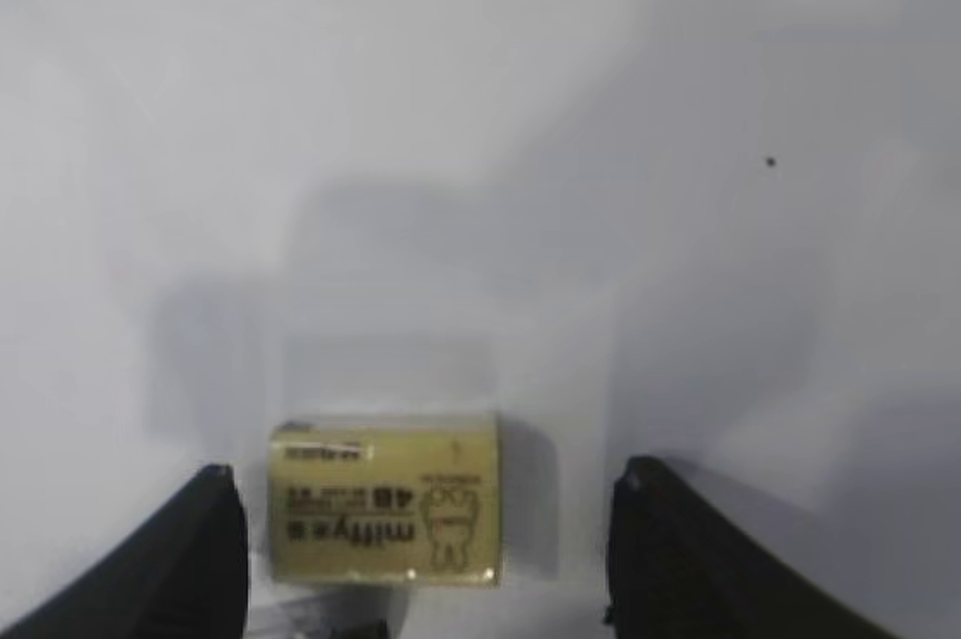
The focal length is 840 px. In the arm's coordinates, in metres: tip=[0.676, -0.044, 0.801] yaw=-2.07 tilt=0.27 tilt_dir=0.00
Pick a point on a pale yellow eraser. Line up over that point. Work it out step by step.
Pale yellow eraser: at (382, 501)
Spot straight below the gripper: (425, 486)
Error right in the picture ≈ -0.004 m
Error up in the picture ≈ 0.001 m
Picture right, in the arm's axes = (cos(yaw), sin(yaw)) = (cos(-2.07), sin(-2.07)) = (-0.479, -0.878)
Picture up, in the arm's axes = (-sin(yaw), cos(yaw)) = (0.878, -0.479)
Move = error right × picture right + error up × picture up = -0.004 × (-0.479, -0.878) + 0.001 × (0.878, -0.479) = (0.003, 0.003) m
Target = tip + move = (0.676, -0.044) + (0.003, 0.003) = (0.679, -0.041) m
Length of the move = √(0.003² + 0.003²) = 0.004 m
Lined up before the move (within 0.02 m)? 0.004 < 0.02, so yes
